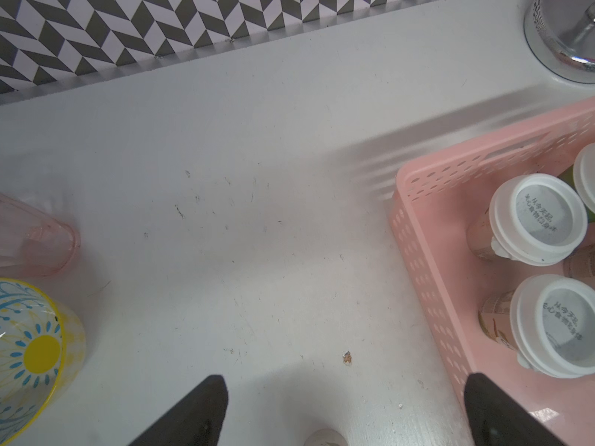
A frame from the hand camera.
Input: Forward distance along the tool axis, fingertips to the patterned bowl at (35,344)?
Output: 10.2 centimetres
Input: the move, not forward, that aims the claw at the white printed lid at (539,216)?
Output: Right by 17.8 centimetres; up by 0.7 centimetres
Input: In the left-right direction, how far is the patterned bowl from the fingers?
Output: Left by 27.3 centimetres
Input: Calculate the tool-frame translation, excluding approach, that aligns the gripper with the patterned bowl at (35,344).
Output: Left by 27.3 centimetres; down by 10.0 centimetres
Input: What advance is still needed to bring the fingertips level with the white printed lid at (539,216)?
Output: 13.5 centimetres
